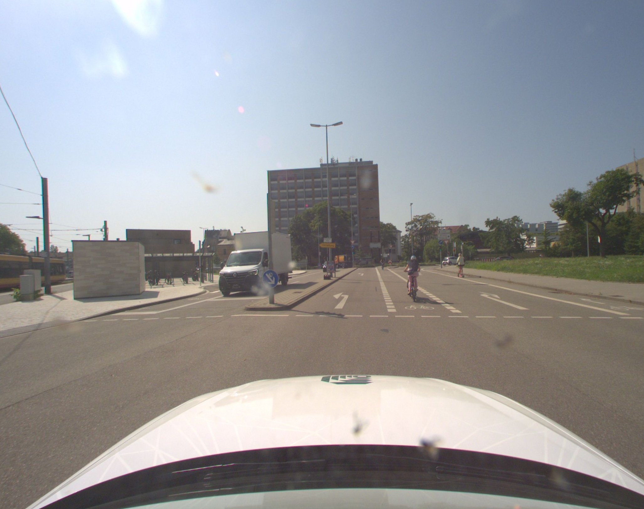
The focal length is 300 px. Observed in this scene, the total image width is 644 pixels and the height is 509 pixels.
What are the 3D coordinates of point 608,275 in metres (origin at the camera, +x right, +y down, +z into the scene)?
(14.53, 1.06, 14.45)

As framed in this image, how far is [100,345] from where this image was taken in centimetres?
628

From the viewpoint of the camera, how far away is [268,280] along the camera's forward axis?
1015 centimetres

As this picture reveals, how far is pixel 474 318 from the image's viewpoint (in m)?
7.51

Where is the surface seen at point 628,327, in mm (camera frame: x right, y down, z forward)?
(6642, 1560, 6128)

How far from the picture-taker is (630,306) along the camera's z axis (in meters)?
8.54

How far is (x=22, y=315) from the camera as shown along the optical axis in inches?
420

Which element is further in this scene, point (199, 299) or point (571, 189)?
point (571, 189)

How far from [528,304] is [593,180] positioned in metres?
39.9

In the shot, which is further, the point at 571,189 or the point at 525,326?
the point at 571,189

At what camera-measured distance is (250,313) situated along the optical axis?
9043 mm

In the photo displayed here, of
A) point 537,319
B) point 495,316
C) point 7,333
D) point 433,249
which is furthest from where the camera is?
point 433,249

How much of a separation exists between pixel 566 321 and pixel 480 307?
8.21 ft

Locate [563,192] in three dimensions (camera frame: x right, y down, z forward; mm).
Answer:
(31619, -7960, 37921)

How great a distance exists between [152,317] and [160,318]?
316 millimetres

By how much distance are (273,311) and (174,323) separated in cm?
267

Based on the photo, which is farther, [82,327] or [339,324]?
[82,327]

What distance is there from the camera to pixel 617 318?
6956 millimetres

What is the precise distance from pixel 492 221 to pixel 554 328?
268 feet

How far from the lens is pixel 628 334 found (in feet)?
18.2

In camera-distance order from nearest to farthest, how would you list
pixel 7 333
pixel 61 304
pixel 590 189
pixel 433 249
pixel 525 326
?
1. pixel 525 326
2. pixel 7 333
3. pixel 61 304
4. pixel 590 189
5. pixel 433 249

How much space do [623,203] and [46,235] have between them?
54.4m

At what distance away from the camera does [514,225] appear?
75.7 metres
